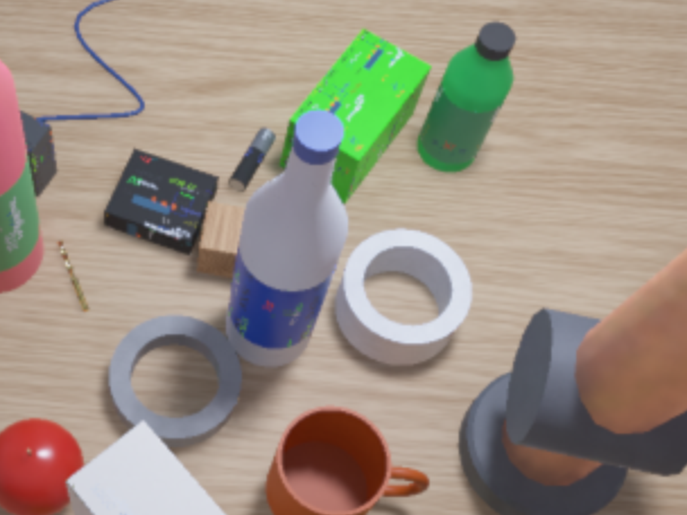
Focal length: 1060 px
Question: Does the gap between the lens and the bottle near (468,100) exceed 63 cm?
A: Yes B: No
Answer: A

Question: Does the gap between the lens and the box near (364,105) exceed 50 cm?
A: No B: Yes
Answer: B

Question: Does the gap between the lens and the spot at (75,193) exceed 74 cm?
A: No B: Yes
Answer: B

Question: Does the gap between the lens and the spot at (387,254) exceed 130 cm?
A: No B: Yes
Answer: A

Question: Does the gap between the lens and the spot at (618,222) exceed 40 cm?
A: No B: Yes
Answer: B

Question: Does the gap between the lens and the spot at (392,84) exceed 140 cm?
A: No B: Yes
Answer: A

